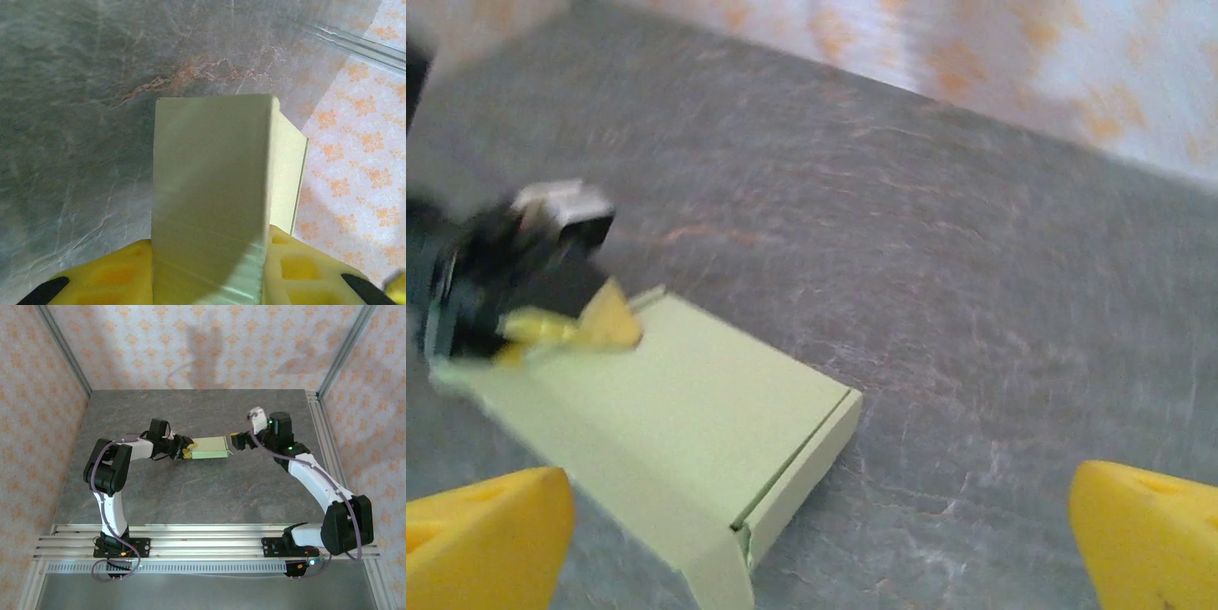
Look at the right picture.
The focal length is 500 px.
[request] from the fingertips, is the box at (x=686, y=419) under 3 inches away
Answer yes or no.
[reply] No.
